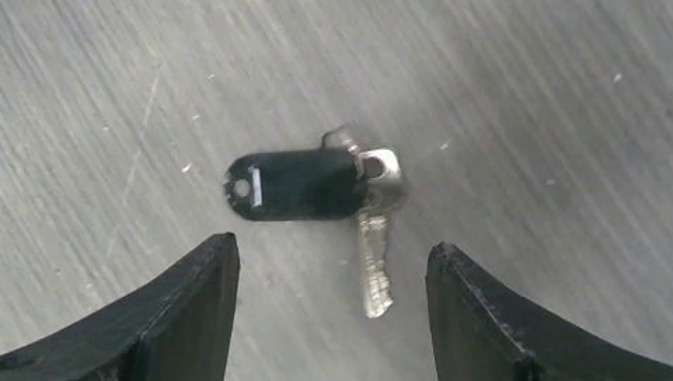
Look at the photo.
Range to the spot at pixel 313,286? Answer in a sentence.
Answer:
Along the camera's viewing axis, the spot at pixel 313,286 is 7.8 in out.
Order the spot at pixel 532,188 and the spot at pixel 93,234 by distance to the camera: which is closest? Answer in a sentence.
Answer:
Looking at the spot at pixel 532,188 and the spot at pixel 93,234, what sits nearer the lens is the spot at pixel 532,188.
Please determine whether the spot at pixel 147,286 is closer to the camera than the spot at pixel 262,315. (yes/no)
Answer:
Yes
